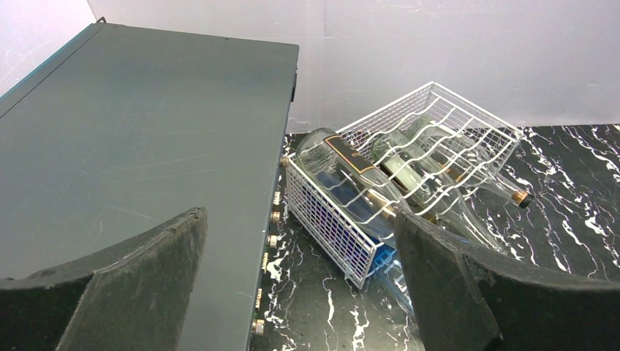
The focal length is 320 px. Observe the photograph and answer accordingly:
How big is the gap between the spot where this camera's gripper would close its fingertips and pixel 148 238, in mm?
67

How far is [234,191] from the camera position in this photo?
26.3 centimetres

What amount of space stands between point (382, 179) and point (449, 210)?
0.25 meters

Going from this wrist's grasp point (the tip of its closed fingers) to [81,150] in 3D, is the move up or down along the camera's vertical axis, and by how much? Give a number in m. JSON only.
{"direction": "up", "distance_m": 0.043}

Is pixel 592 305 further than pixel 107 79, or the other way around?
pixel 107 79

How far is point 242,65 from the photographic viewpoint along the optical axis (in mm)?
387

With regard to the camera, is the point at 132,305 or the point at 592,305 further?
the point at 132,305

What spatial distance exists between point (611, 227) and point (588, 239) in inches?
2.41

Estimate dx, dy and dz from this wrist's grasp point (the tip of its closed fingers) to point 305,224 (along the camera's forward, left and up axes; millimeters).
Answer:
(434, -5, -67)

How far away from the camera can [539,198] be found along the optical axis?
63.5cm

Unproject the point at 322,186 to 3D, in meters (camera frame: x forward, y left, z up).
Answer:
(0.484, -0.027, -0.011)

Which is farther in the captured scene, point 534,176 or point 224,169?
point 534,176

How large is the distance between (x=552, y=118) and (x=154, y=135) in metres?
0.90

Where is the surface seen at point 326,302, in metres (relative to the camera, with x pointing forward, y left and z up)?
(0.502, -0.035, -0.197)

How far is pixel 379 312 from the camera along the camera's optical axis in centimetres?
49.2

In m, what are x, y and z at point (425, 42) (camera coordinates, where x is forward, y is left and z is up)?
(0.623, -0.240, 0.271)

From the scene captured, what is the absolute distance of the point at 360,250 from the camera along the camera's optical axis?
437 mm

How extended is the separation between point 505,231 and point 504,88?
13.26 inches

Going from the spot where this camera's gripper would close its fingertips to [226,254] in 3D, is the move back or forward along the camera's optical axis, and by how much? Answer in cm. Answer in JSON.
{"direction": "forward", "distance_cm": 7.6}

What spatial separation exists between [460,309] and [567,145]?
2.865 ft

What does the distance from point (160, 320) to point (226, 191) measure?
0.540 ft

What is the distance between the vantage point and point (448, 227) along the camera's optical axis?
591 mm

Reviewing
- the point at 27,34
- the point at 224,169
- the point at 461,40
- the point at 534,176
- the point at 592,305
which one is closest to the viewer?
the point at 592,305

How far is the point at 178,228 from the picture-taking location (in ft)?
0.38

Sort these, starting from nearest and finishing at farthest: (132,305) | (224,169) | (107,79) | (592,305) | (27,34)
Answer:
(592,305) → (132,305) → (224,169) → (107,79) → (27,34)

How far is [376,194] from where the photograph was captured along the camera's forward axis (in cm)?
44.1

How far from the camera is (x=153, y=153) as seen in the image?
0.28 m
